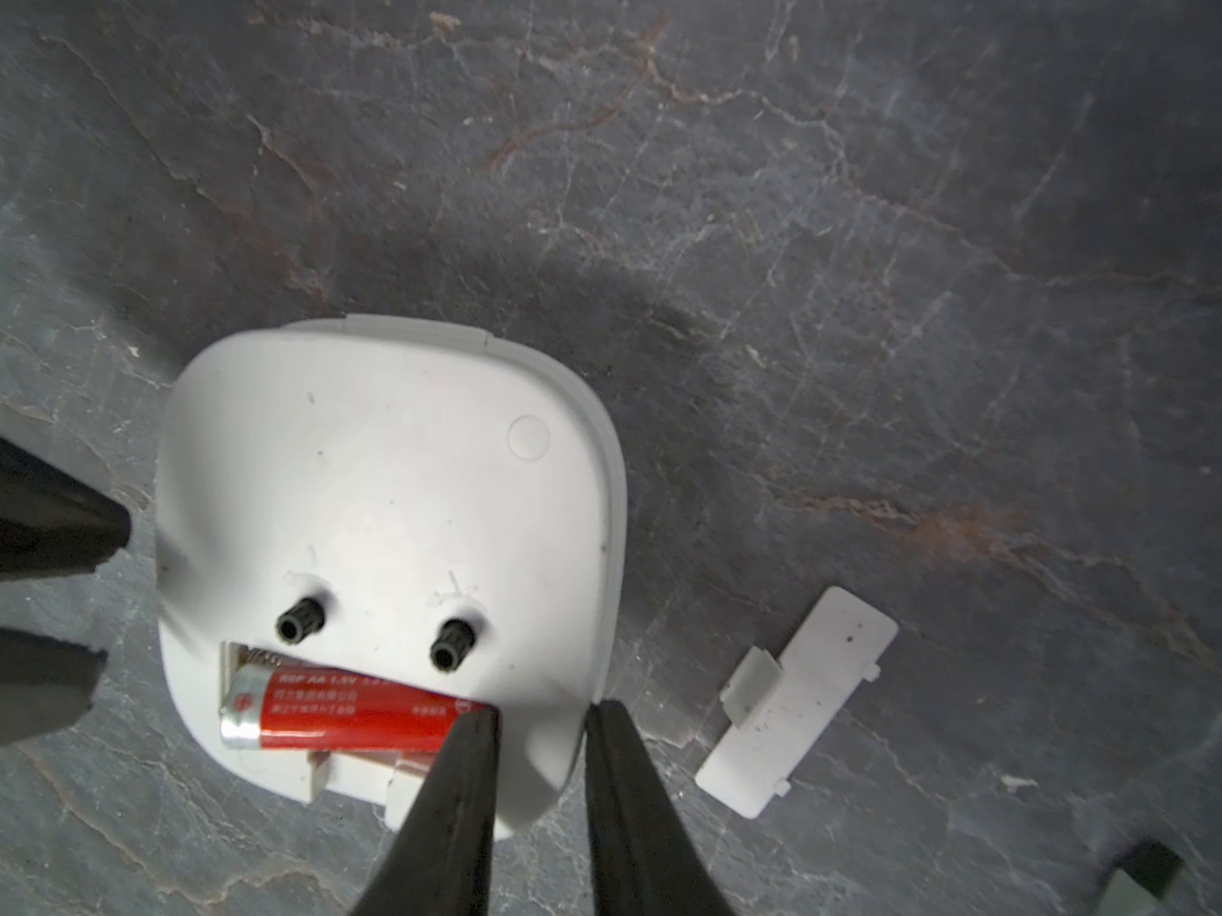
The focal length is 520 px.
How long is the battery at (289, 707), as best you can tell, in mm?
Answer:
47 millimetres.
